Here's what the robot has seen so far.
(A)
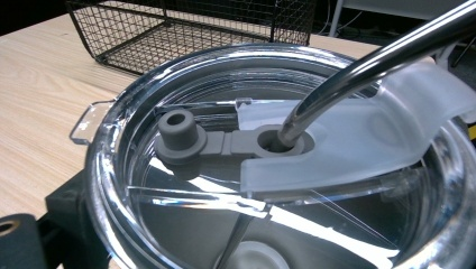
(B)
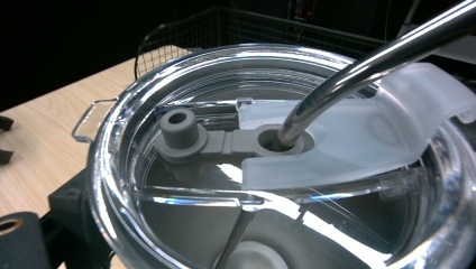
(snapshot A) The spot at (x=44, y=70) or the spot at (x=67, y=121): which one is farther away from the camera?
The spot at (x=44, y=70).
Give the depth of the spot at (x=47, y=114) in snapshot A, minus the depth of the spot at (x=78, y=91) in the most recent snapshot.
-21.0 centimeters.
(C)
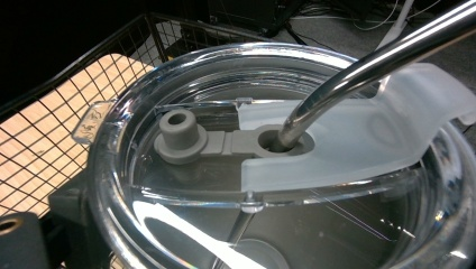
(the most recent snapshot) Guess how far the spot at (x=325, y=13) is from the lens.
170.9 centimeters.
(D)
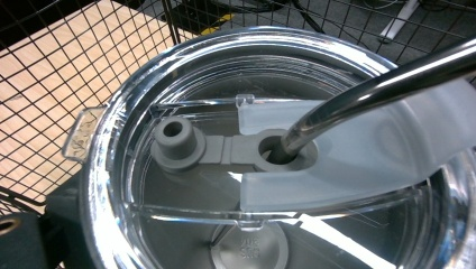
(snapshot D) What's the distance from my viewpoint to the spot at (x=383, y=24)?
144.5 centimeters.
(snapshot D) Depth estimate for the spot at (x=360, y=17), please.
146.3 centimeters.
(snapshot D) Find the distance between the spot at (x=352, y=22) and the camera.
143.6 centimeters.
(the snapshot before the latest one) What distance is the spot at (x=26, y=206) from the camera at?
28.9 centimeters.
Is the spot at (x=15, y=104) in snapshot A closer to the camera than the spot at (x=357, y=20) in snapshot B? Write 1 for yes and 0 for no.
1
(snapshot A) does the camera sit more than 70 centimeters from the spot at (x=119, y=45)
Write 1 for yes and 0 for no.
0
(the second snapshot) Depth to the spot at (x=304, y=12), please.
181.3 centimeters.
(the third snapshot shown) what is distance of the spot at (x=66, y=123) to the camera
37.7 centimeters.
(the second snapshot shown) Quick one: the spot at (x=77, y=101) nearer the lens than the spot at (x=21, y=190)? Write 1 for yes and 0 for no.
0
